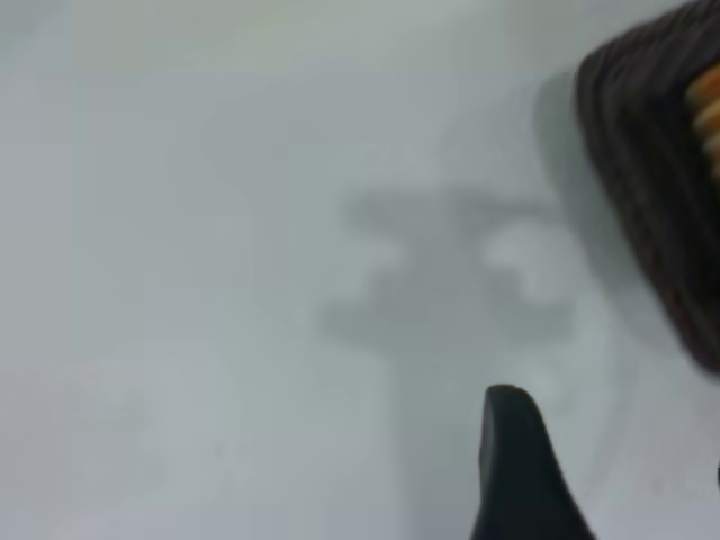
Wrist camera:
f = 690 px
Prompt: Tell me the distance between the camera and the surface at (650, 366). A rough figure will do.
Response: 450 mm

Prompt: Check whether the distance from the camera to the surface at (65, 275) is below 270 mm. True or false?
Response: false

Prompt: So how far away from us is the surface at (314, 108) in this picture? A rough figure will do.
Response: 468 mm

Prompt: Tell me the distance between the camera and the surface at (10, 312). A rough figure will do.
Response: 506 mm

Prompt: Looking at this photo, what's the depth of the surface at (92, 415)? A rough figure will do.
Response: 504 mm

